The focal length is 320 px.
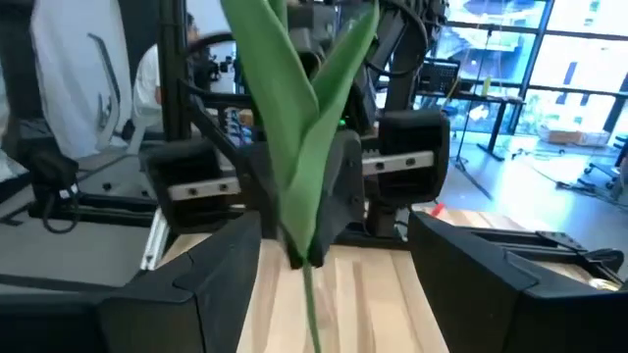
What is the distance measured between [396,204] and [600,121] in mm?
5495

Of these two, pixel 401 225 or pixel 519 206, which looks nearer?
pixel 401 225

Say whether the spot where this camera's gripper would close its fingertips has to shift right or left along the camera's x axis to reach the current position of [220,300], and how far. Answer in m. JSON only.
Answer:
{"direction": "left", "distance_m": 0.030}

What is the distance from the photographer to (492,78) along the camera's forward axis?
13.836ft

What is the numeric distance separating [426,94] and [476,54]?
3.034 feet

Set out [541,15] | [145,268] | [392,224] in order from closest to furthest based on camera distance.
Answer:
[145,268], [392,224], [541,15]

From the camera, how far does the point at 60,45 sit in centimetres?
263.5

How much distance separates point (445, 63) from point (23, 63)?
4059 millimetres

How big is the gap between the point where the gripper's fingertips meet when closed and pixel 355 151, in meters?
0.084

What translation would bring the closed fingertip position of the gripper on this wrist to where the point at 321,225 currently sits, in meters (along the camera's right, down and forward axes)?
(-0.006, 0.005, 0.037)

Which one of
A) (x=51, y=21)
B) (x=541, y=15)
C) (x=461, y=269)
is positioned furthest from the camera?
(x=541, y=15)

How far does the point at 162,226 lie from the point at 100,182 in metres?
2.611

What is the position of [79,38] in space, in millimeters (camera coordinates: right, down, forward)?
(-1978, -1146, 2692)

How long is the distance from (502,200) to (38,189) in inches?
129.47

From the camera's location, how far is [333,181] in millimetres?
169

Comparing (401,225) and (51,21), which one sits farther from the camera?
(51,21)

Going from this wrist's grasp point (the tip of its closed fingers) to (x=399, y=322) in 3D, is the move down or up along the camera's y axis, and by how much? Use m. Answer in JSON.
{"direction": "down", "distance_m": 0.179}

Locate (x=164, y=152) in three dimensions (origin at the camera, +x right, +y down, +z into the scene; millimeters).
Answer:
(-89, -13, 192)

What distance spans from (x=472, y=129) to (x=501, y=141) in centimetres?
47.5

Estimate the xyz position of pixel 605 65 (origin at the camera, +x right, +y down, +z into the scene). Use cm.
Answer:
(374.9, -137.8, 403.8)

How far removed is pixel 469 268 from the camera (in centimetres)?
7.6

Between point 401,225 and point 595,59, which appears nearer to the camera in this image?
point 401,225

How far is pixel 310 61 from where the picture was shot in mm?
191

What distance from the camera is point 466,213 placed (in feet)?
2.429

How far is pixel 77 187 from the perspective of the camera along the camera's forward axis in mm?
600

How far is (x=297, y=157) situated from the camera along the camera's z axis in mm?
119

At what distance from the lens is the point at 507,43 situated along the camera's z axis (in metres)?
4.089
